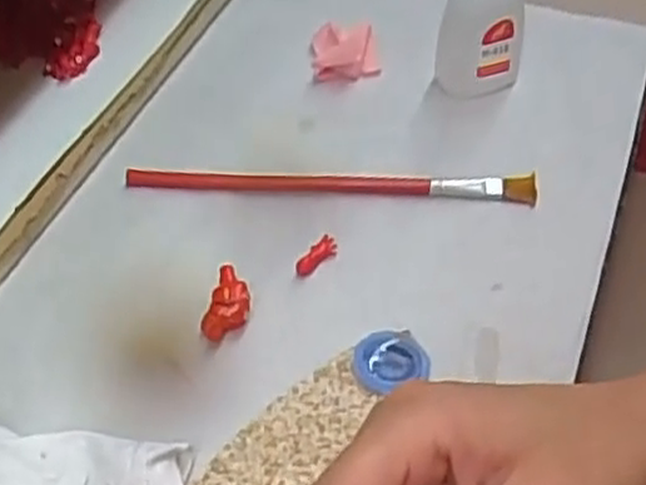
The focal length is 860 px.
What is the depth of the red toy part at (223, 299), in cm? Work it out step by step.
Edges: (234, 266), (208, 341)
Real span ≈ 3.4 cm
Span in the image = √((234 - 208)² + (341 - 266)²) = 79 px
Depth = focal length × real span / span in the image = 860 × 3.4 / 79 = 37.0 cm
